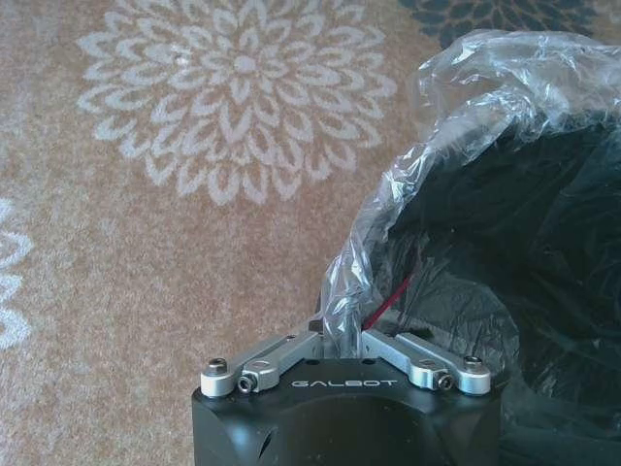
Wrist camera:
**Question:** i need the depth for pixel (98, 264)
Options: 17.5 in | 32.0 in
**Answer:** 17.5 in

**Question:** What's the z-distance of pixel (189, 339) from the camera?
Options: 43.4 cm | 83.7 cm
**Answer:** 43.4 cm

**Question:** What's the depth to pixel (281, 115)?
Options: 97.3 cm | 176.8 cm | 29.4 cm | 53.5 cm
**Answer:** 53.5 cm

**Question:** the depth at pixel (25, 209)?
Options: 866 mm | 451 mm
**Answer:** 451 mm

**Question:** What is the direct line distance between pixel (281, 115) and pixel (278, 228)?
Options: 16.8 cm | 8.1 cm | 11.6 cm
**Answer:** 16.8 cm

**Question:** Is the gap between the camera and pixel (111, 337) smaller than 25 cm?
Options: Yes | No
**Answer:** No

